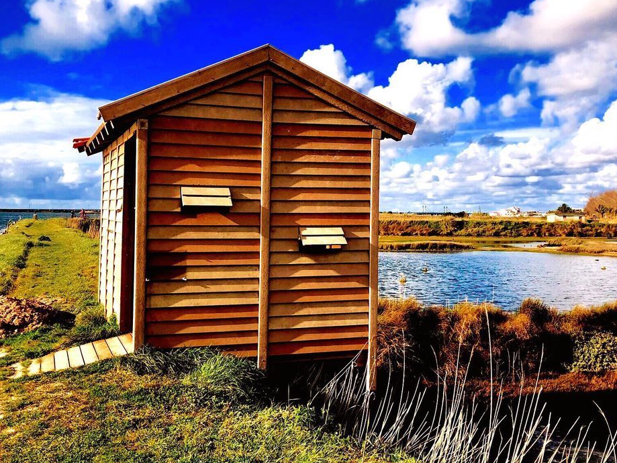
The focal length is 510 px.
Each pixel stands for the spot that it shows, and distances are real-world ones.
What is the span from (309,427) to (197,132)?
4450 mm

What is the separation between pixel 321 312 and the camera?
835cm

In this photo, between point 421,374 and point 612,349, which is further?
point 612,349

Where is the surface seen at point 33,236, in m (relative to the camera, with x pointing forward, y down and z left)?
(34.40, 0.32, 19.39)

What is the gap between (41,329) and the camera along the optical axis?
9015mm

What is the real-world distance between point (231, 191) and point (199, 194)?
0.51 metres

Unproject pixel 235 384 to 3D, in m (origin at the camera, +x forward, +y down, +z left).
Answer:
(6.60, 1.99, 0.96)

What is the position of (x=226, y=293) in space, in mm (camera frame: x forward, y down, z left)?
(7748, 957, 1268)

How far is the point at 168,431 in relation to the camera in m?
5.40

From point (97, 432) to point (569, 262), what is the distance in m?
33.6

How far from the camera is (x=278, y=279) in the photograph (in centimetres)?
805

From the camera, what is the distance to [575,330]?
1500cm

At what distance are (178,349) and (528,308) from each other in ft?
37.4

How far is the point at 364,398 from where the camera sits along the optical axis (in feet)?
28.1

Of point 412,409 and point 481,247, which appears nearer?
point 412,409

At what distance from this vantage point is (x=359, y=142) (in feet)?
27.9

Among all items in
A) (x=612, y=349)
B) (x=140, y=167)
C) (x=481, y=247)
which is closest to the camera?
(x=140, y=167)

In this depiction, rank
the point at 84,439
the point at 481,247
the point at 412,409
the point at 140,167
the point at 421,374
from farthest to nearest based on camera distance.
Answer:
the point at 481,247
the point at 421,374
the point at 412,409
the point at 140,167
the point at 84,439

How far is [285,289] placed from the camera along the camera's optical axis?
810cm

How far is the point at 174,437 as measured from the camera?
207 inches

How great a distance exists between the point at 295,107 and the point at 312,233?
2031 mm

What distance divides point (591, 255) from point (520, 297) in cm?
2151

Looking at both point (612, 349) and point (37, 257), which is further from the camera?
point (37, 257)
